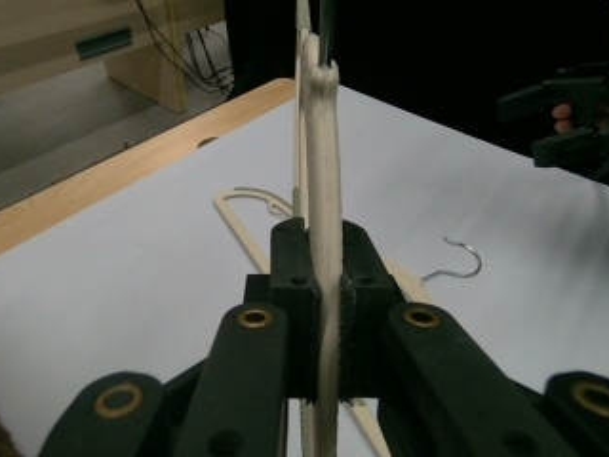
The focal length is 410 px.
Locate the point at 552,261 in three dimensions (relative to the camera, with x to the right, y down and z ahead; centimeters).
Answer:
(25.0, 3.4, 43.7)

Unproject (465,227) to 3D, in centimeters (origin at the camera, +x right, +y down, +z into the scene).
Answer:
(17.5, -0.1, 46.6)

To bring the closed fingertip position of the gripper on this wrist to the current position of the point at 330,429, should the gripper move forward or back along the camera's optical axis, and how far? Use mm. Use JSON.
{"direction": "back", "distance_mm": 30}

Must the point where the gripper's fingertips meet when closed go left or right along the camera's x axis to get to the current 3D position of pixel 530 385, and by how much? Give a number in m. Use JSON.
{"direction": "right", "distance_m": 0.175}

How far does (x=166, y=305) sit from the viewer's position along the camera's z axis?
1.183 feet

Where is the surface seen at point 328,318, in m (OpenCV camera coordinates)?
(0.005, 0.018, 0.082)

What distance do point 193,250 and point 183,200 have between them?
80mm

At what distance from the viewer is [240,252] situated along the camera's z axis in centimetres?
41.5

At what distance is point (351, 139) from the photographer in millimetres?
580

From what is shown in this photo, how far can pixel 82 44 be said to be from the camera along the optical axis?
131.3cm

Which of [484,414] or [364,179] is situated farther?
[364,179]

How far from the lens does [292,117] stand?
61.1cm

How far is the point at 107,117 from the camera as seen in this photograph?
1688 millimetres

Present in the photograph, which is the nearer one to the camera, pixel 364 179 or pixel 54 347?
pixel 54 347

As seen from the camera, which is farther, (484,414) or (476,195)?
(476,195)

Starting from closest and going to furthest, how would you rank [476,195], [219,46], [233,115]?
[476,195]
[233,115]
[219,46]

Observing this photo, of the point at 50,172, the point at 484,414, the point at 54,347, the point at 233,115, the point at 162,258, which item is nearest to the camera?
the point at 484,414

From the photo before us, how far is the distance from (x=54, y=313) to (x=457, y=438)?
38.3cm

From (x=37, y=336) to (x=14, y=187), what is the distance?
50.43 inches

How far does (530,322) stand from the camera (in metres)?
0.381

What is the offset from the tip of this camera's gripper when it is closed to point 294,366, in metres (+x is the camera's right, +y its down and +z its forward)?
(-0.003, 0.020, -0.035)

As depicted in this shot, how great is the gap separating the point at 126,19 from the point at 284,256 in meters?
1.616

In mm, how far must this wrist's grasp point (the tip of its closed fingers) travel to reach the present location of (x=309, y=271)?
29

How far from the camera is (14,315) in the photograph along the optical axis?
0.339 m

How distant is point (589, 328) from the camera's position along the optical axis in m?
0.380

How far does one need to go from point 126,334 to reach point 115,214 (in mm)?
159

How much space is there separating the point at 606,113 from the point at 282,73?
1310 millimetres
